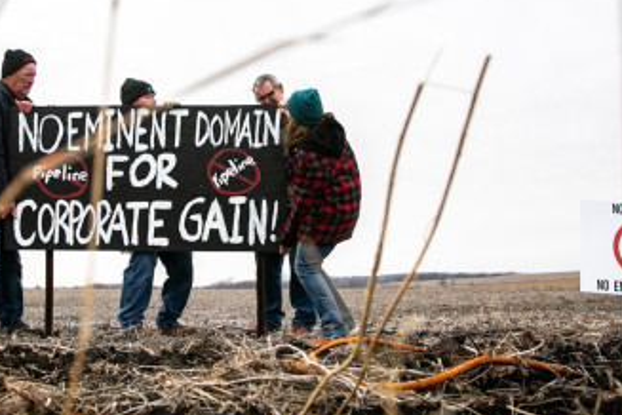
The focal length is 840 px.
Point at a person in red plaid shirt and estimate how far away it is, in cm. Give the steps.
Location: (318, 202)
Edges: (312, 90), (328, 337)
Size in the image = √((328 - 312)² + (337 - 90)²) = 248 px
Physical size ≈ 143.9 cm
Depth = focal length × physical size / size in the image = 840 × 143.9 / 248 = 487.4 cm
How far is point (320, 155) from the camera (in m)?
4.85
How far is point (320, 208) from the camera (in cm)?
488.9
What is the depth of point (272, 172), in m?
5.45
